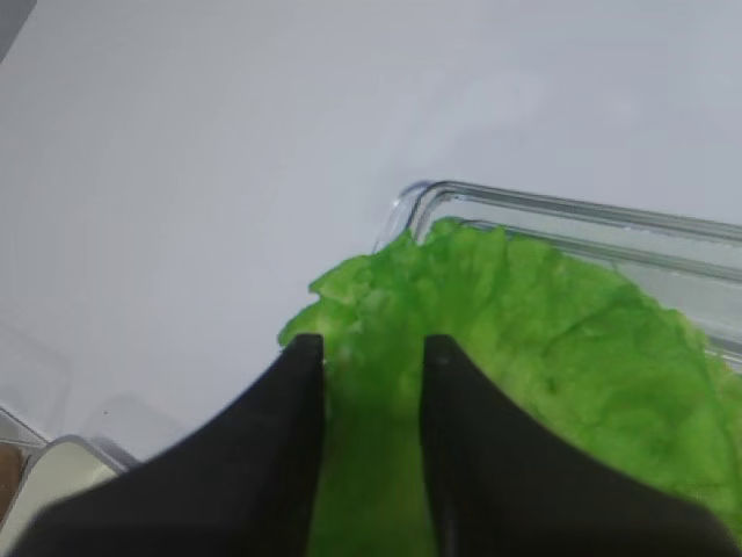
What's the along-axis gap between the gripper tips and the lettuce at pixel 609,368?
17 mm.
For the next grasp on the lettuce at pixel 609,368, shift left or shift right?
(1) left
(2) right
2
